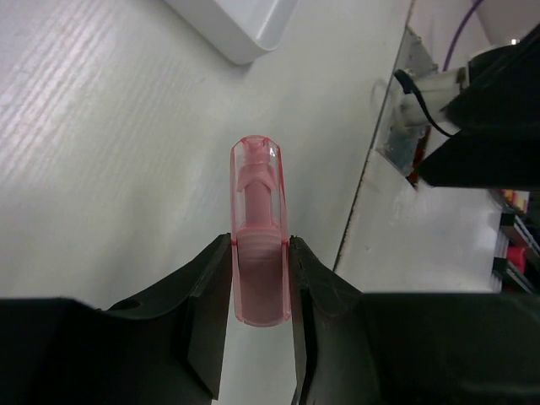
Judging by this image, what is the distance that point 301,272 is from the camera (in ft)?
0.324

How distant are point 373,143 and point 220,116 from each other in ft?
0.755

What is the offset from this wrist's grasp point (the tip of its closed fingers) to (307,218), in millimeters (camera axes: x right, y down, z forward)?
(44, -1, 210)

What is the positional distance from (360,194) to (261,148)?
0.308 meters

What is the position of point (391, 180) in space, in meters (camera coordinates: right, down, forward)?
(0.165, -0.030, 0.458)

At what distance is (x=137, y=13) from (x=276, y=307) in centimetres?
23.3

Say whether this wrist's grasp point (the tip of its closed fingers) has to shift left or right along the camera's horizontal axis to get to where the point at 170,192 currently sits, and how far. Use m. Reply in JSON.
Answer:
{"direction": "left", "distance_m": 0.074}

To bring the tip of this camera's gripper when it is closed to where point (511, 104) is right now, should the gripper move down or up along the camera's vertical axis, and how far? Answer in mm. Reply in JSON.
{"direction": "up", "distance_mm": 50}

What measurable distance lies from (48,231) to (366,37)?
409 millimetres

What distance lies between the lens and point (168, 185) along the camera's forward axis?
10.24 inches

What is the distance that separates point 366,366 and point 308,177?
0.330 metres

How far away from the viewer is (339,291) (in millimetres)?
83

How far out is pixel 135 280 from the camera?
245 millimetres

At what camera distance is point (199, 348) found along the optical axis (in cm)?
7.8

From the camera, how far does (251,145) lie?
129 mm

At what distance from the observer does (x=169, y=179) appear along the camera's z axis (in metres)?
0.261

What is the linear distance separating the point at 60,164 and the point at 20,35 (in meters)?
0.079

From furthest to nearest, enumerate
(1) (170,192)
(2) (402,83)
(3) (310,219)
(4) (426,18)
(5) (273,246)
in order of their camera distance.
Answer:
1. (4) (426,18)
2. (2) (402,83)
3. (3) (310,219)
4. (1) (170,192)
5. (5) (273,246)

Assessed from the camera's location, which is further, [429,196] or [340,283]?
[429,196]

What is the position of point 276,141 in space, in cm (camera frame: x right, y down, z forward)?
(0.3, -6.1, 33.0)

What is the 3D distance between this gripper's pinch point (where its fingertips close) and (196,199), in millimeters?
140

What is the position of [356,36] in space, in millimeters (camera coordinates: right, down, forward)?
(104, -207, 408)

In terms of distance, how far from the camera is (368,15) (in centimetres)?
42.3

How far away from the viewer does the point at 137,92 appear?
0.243 metres

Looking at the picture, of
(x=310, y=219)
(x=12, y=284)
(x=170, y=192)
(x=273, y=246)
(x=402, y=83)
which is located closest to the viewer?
(x=273, y=246)

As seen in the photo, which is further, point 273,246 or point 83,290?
point 83,290

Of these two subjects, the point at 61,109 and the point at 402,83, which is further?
the point at 402,83
